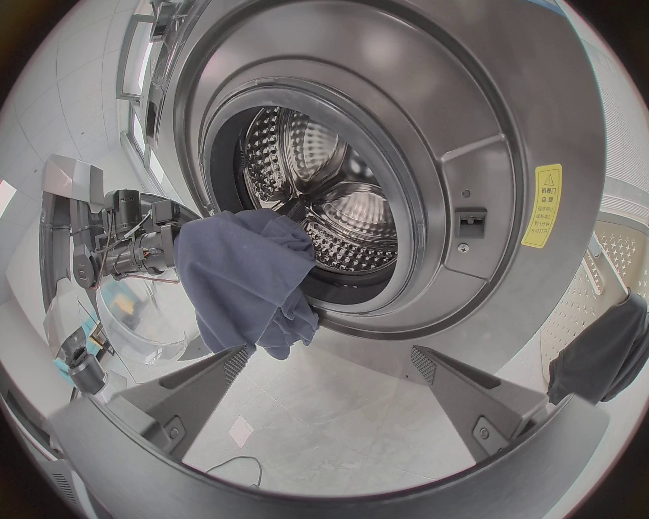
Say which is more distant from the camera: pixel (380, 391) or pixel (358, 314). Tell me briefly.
pixel (380, 391)

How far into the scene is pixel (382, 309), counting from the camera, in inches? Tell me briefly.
Close to 8.5 inches.

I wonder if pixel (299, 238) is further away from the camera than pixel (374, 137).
yes

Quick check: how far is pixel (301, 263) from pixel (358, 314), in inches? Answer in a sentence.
The distance is about 5.1 inches.

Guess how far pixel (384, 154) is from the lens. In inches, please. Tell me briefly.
About 3.9 inches.

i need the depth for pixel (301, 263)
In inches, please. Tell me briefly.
Roughly 7.4 inches from the viewpoint.

